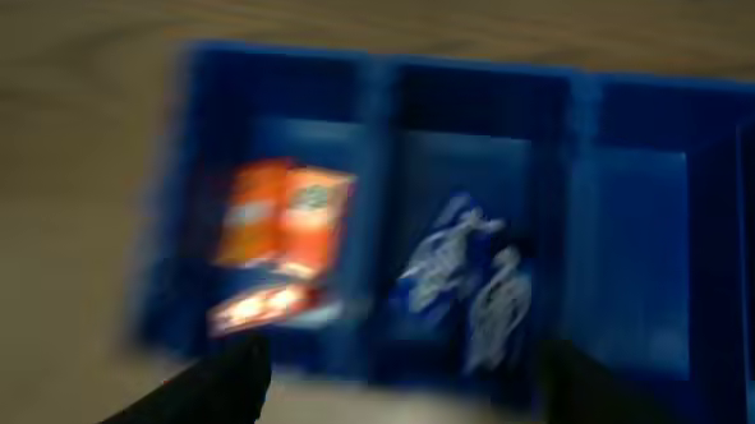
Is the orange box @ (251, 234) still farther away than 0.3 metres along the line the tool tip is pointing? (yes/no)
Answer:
No.
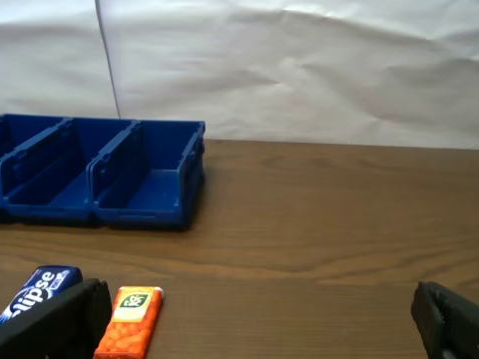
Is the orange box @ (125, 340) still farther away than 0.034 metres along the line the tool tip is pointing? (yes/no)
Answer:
Yes.
